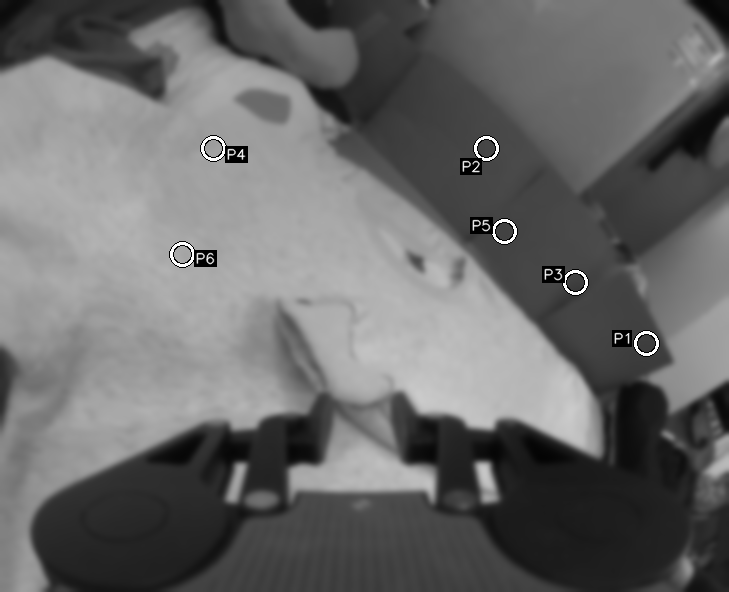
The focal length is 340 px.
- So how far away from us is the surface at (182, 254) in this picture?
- ~212 millimeters
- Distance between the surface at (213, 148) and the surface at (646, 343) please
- ~748 millimeters
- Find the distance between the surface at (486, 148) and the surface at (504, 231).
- ~152 millimeters
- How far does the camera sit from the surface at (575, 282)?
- ~519 millimeters
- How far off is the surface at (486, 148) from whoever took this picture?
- ~495 millimeters
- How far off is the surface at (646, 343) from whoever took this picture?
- ~469 millimeters
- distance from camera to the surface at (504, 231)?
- ~551 millimeters
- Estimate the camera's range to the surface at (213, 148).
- ~268 millimeters
